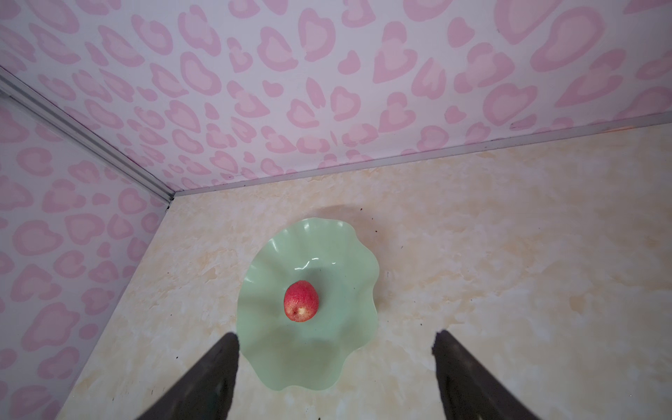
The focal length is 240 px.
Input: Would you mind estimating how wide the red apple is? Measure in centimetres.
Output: 5.1 cm
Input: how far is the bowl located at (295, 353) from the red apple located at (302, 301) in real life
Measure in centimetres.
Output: 7.0 cm
